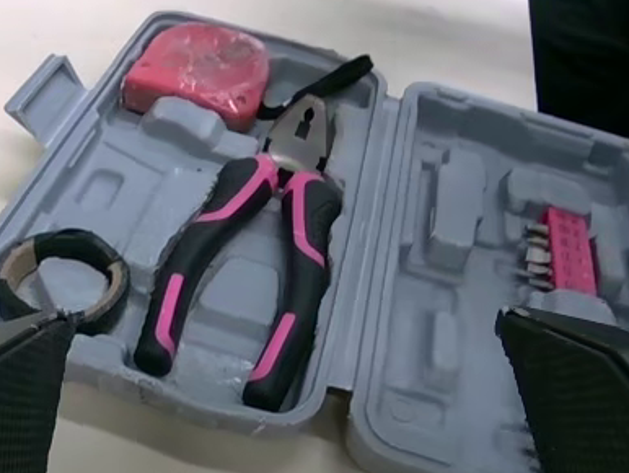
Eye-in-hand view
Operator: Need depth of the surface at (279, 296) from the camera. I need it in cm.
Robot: 22.4 cm
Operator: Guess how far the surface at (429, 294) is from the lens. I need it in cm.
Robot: 23.2 cm
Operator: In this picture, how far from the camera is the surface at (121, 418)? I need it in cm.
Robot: 18.5 cm
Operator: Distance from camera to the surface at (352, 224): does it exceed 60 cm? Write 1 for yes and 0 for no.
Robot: 0
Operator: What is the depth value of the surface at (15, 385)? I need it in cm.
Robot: 7.3 cm
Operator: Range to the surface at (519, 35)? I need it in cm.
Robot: 40.6 cm
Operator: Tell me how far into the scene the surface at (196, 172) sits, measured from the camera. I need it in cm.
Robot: 25.0 cm
